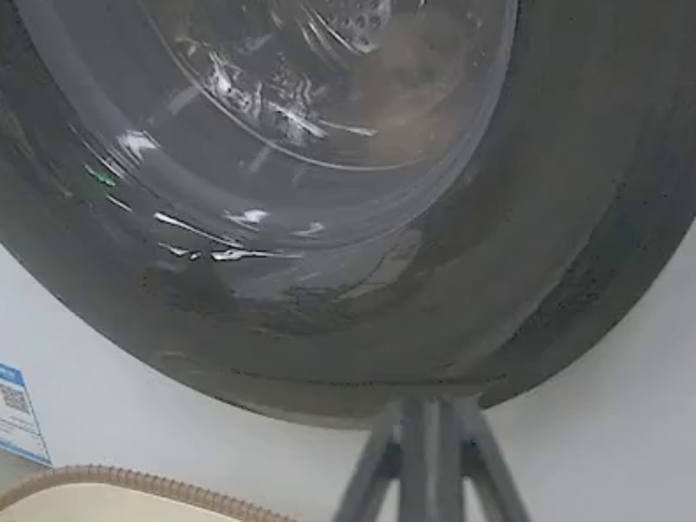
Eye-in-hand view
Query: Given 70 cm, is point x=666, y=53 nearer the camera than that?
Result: Yes.
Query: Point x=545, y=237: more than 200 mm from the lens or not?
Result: Yes.
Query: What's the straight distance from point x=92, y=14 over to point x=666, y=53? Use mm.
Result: I'd say 356 mm.
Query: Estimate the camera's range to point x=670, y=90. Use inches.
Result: Roughly 12.6 in from the viewpoint.
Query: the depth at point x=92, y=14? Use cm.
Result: It's about 54.3 cm away.
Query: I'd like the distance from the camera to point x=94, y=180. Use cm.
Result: It's about 53.9 cm away.
